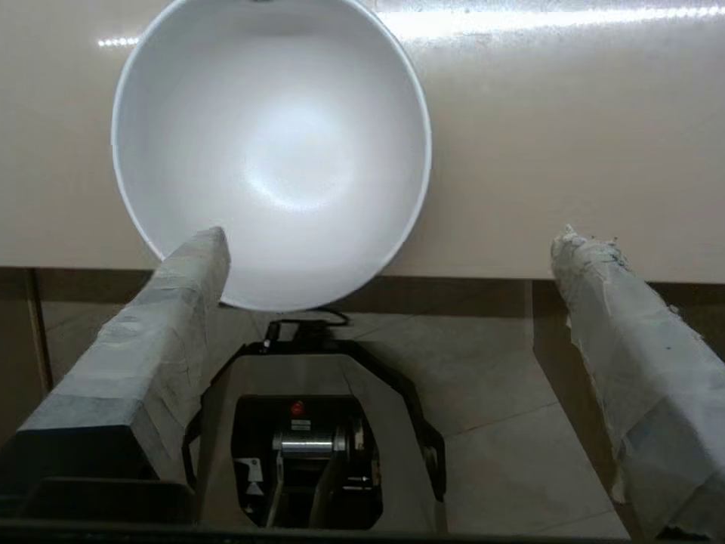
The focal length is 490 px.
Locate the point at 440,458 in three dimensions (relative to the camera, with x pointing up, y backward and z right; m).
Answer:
(-0.400, -1.044, 0.168)

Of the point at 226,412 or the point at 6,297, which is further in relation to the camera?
the point at 6,297

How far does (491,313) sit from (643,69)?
990 millimetres

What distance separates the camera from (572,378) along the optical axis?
2.686 ft

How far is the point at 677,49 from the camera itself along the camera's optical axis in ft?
0.78

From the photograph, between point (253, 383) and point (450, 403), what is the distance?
0.52m

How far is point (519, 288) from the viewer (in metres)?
1.16

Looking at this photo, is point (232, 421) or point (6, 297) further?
point (6, 297)

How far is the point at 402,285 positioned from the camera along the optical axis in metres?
1.20

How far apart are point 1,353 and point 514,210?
4.696ft

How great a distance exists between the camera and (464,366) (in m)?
1.23

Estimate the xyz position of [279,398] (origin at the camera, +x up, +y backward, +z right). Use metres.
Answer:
(-0.270, -1.034, -0.175)

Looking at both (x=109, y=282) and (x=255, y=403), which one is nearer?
(x=255, y=403)

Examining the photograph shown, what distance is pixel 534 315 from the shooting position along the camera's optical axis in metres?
1.16

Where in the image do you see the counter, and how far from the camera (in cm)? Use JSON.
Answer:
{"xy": [626, 151], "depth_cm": 25.4}

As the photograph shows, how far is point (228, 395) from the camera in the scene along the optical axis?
41.35 inches

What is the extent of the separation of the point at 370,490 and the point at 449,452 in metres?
0.23

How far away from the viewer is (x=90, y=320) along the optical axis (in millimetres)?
1343

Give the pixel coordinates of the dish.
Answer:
(272, 151)
